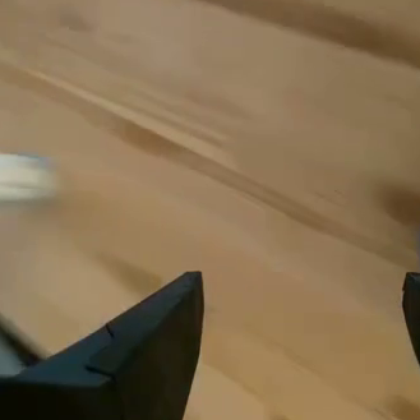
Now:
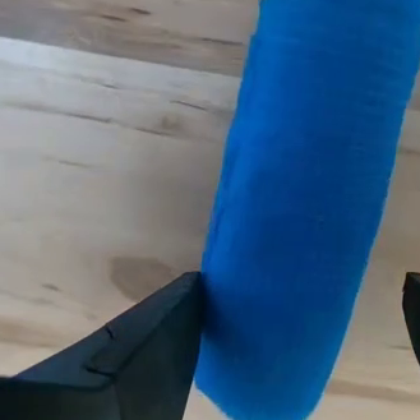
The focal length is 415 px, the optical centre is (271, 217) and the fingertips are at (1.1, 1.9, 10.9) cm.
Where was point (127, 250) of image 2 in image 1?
[396, 182]
